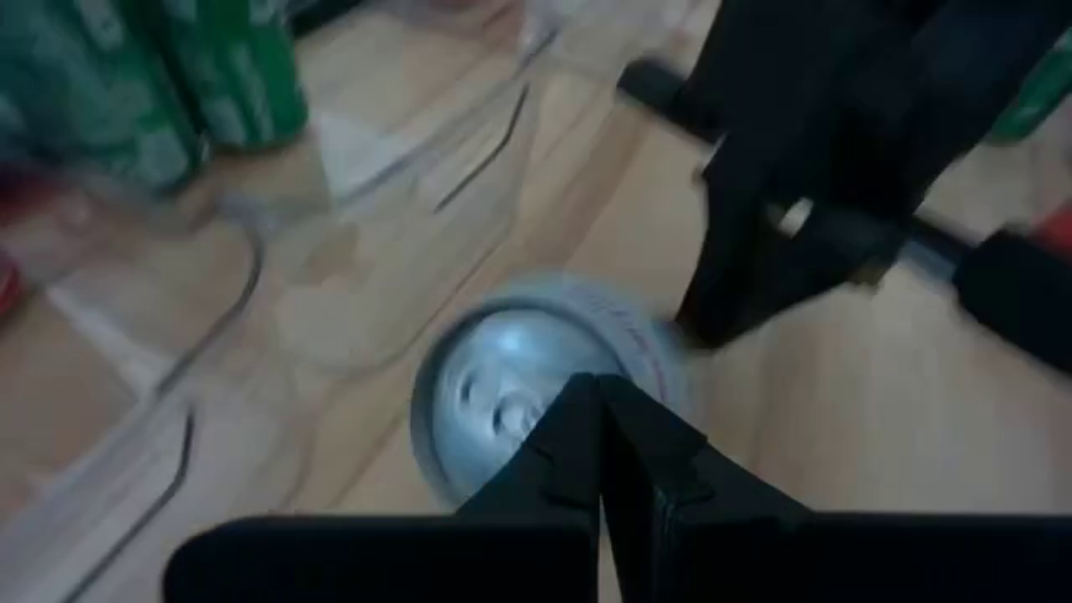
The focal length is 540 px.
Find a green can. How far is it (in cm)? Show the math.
Pixel: (228, 36)
Edge pixels: (185, 81), (293, 55)
Apparent size = √((293 − 185)² + (81 − 55)²) = 111 px
Actual size ≈ 5.6 cm
Depth = focal length × actual size ÷ apparent size = 540 × 5.6 ÷ 111 = 27.2 cm
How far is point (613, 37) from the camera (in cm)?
46.0
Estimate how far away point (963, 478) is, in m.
0.233
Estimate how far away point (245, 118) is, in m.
0.300
